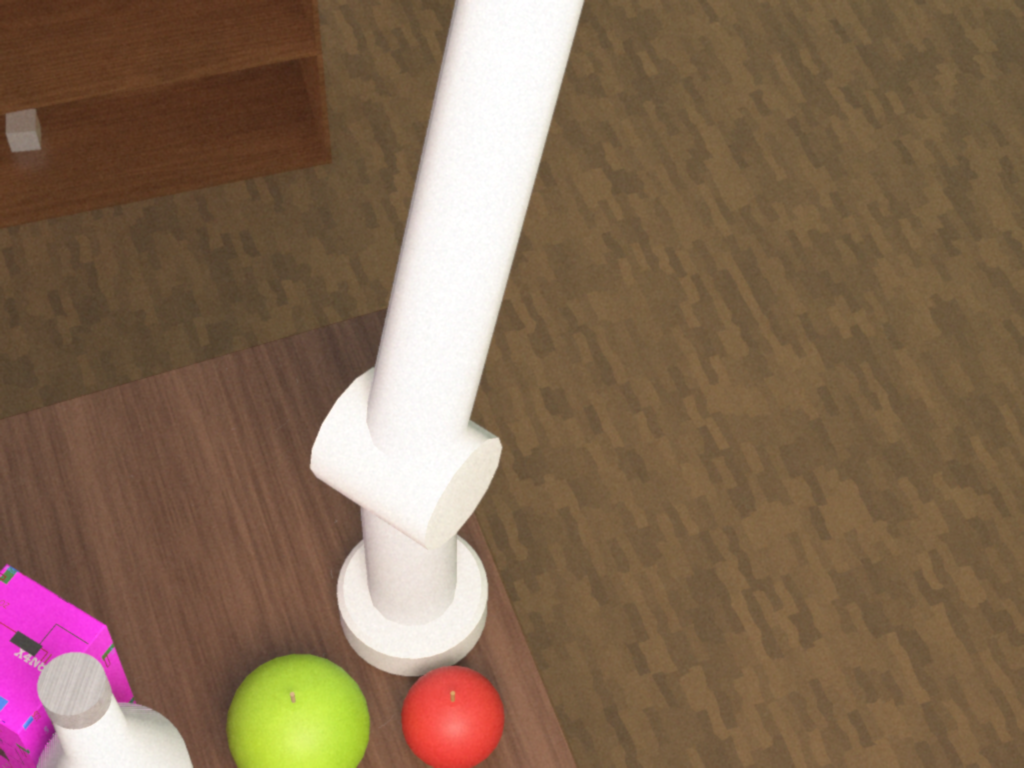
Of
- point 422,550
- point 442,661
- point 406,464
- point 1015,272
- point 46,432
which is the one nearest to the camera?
point 406,464

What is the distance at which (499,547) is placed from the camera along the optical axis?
2.031m

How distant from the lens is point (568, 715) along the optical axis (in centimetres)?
193.0

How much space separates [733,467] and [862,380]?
0.649 ft

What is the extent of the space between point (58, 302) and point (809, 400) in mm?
888

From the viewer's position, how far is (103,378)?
213.3 cm

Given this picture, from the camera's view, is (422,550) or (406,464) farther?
(422,550)

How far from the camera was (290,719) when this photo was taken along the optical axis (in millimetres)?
1052

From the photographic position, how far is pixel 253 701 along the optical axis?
3.485 feet

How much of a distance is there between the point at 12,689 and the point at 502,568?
44.50 inches

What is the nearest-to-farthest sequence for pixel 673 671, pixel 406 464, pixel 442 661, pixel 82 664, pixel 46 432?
pixel 82 664 < pixel 406 464 < pixel 442 661 < pixel 46 432 < pixel 673 671

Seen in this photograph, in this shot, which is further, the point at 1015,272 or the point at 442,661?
the point at 1015,272

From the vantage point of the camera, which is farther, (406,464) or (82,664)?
(406,464)

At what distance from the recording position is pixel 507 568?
6.621 feet

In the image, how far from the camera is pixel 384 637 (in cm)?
112.5

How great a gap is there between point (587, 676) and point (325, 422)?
1026 mm

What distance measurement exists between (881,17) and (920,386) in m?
0.578

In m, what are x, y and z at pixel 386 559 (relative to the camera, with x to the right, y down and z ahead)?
(-0.072, 0.100, 1.060)

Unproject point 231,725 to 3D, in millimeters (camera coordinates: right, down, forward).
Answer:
(-162, 197, 1070)

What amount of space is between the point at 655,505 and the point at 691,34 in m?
0.707

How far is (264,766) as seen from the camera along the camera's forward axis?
3.461 feet

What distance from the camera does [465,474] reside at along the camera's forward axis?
0.981m

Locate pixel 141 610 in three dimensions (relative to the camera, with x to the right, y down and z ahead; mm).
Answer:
(-234, 143, 1169)
